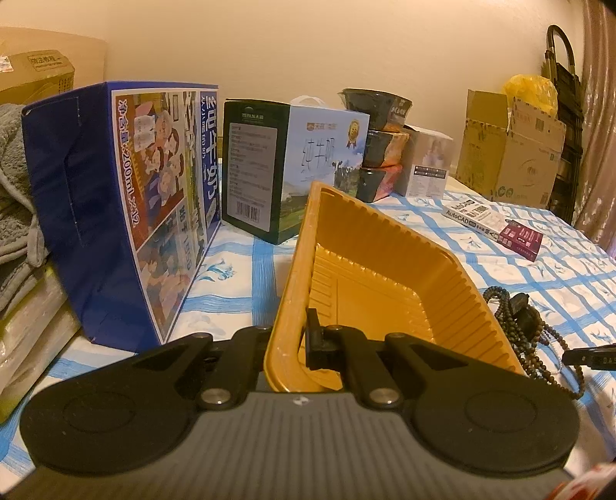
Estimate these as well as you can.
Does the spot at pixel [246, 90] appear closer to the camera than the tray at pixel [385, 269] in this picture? no
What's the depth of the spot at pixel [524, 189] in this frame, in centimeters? I'd estimate 85.1 centimeters.
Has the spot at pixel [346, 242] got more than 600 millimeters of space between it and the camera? no
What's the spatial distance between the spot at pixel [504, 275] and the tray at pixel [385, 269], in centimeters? Close to 25.4 centimeters.
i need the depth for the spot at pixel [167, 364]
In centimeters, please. Estimated at 7.6 centimeters.
